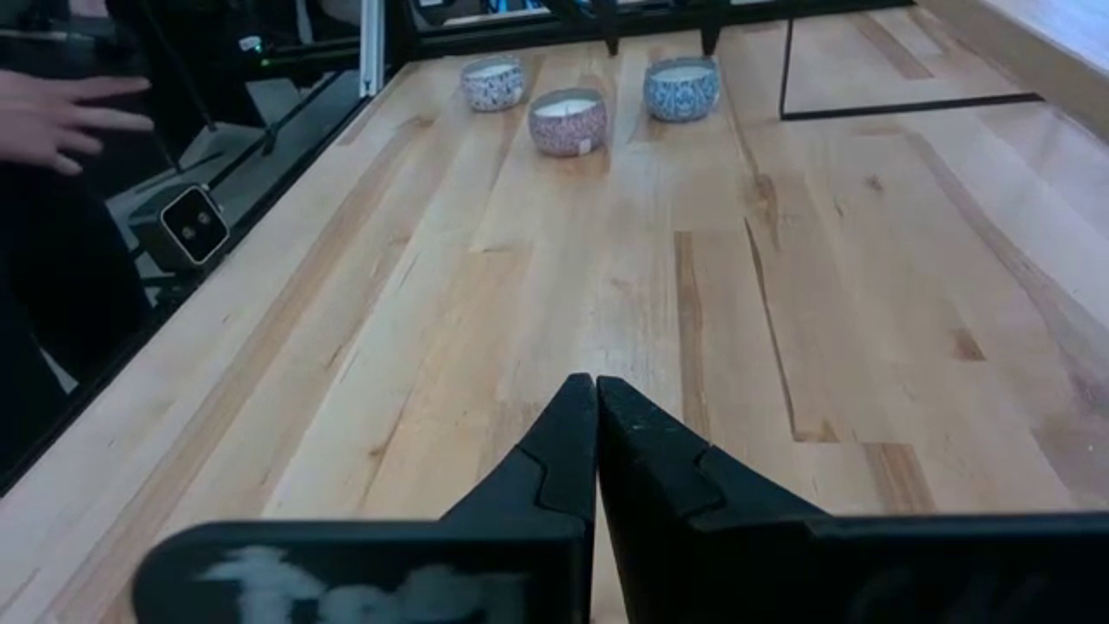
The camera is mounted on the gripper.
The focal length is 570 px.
Input: Tell me which of the candle holder at x=491, y=75 and the white candle at x=576, y=104 is more distant from the lens.
A) the white candle
B) the candle holder
Output: B) the candle holder
Input: I'm about to grab the candle holder at x=491, y=75. How wide is it?
A) 3.4 in
B) 5.0 in
C) 2.3 in
Output: C) 2.3 in
